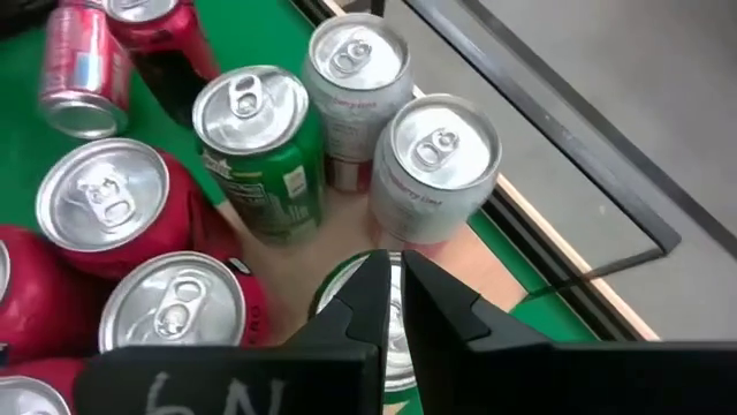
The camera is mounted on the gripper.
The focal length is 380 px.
To get to the spot where the green can @ (261, 156) is, the white can @ (439, 149) should go, by the camera's axes, 8 centimeters to the left, 0 centimeters down and 0 centimeters back.
Horizontal move in the image needed to bring the silver-topped can @ (180, 303) to the white can @ (439, 149): right.
In image terms, the vertical direction the white can @ (439, 149) must move to reach the silver-topped can @ (180, 303) is down.
